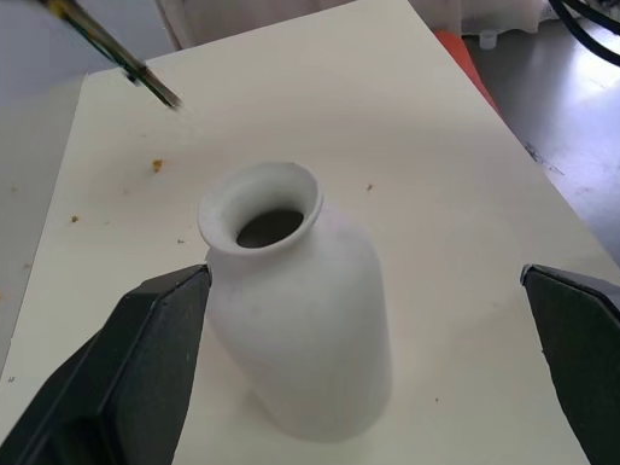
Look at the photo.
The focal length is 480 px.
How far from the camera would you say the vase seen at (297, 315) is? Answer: Roughly 16.3 cm
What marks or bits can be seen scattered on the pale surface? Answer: There are small brown and orange-brown specks scattered across it.
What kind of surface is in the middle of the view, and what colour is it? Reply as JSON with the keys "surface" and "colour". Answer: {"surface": "tabletop", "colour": "off-white"}
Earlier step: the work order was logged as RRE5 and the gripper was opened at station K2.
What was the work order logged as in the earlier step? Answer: The work order was logged as RRE5.
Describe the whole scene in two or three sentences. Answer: A white vase with a narrow neck and an open top stands on a pale tabletop, with dark gripper fingers at the left and right edges of the view. A thin, blurry stick-like object reaches in from the upper left. Beyond the table, a shiny grey floor and some black cable can be seen at the upper right.
